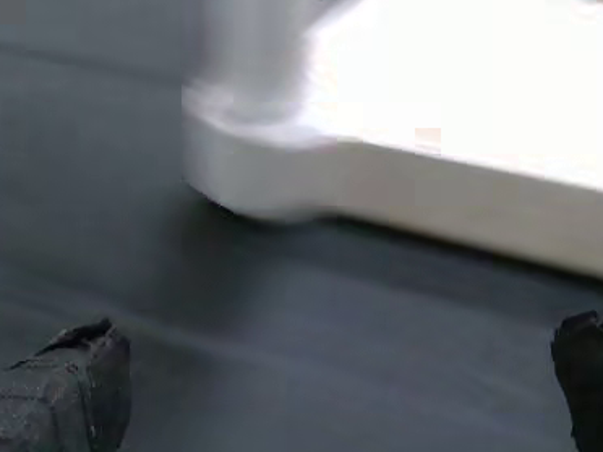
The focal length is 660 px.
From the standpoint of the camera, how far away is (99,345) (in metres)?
0.093

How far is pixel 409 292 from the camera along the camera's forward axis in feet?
0.797

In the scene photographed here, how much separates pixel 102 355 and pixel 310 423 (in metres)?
0.111

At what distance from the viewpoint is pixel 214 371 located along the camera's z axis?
0.203 metres

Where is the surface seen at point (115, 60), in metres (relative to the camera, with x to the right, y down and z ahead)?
(-0.116, -0.103, 0.415)

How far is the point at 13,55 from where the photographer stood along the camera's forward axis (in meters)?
0.410

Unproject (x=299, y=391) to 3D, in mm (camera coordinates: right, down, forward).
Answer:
(-1, 51, 200)

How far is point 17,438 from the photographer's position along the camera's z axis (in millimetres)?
66

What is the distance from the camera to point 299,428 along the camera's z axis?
188 mm

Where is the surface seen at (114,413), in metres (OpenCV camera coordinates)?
(-0.028, 0.028, 0.095)

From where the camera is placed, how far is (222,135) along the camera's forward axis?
0.250 m

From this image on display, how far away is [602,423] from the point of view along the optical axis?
87 mm

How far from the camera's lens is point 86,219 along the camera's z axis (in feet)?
0.872
